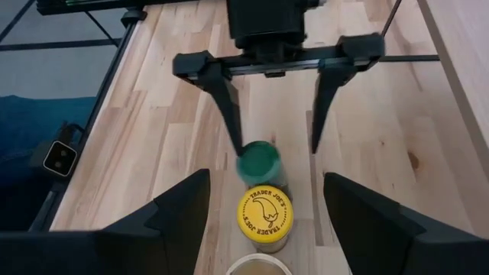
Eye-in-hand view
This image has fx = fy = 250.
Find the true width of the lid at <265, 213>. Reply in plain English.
I'd put it at 1.9 in.
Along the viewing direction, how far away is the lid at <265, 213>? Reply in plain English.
It's about 8.3 in away.
